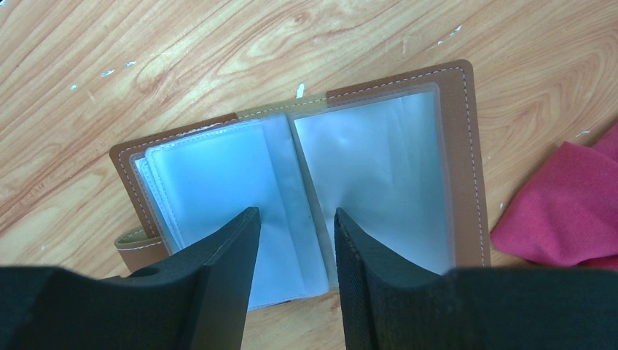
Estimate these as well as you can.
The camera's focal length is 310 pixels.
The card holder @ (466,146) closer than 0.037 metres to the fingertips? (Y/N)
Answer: N
